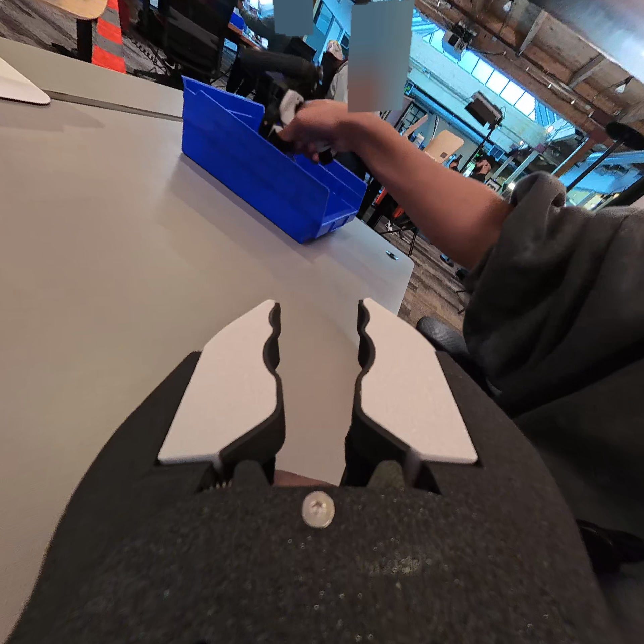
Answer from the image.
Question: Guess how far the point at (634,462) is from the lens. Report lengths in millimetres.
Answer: approximately 196 millimetres

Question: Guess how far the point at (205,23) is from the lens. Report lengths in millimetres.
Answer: approximately 2137 millimetres

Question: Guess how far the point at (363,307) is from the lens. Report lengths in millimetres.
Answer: approximately 117 millimetres

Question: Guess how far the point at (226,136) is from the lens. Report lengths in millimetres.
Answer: approximately 411 millimetres

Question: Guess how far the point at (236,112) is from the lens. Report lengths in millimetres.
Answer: approximately 516 millimetres

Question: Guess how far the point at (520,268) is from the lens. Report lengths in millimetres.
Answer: approximately 302 millimetres

